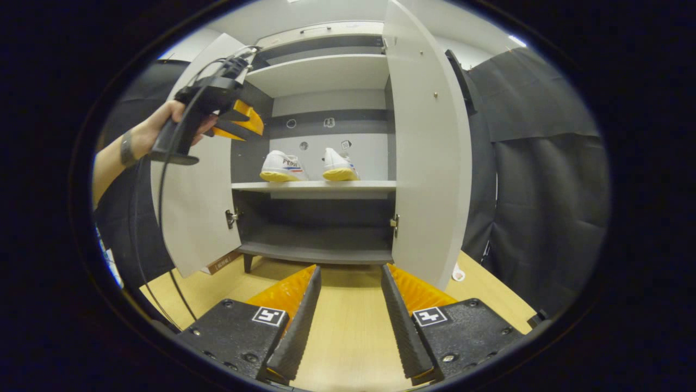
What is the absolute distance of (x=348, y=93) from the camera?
0.59 meters

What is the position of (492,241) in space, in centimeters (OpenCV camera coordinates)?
(95.8, 31.0, 83.8)

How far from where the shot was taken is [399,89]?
0.940ft

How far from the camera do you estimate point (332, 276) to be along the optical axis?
49.1 cm

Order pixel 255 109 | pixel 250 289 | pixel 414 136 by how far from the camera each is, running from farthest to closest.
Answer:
pixel 255 109 > pixel 250 289 > pixel 414 136

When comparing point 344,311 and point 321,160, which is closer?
point 344,311

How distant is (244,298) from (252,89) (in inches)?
30.58

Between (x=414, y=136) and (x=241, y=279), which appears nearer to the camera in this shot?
(x=414, y=136)

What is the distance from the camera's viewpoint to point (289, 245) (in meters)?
0.47

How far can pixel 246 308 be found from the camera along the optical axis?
0.204ft

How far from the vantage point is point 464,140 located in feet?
0.44

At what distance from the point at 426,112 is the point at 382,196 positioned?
459 millimetres

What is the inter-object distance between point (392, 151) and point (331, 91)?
411 millimetres

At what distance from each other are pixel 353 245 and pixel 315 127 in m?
0.53

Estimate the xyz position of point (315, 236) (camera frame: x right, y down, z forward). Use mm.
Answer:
(-109, 129, 538)

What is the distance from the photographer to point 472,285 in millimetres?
403

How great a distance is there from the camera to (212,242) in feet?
1.09

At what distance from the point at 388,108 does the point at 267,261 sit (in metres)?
0.77

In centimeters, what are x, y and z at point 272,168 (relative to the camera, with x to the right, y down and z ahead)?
(-17.4, -8.2, 36.3)

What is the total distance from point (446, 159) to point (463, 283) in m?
0.53

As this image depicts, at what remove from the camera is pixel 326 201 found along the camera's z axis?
0.66m

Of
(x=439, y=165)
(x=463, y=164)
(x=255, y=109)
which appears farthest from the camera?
(x=255, y=109)

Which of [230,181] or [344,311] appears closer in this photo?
[344,311]
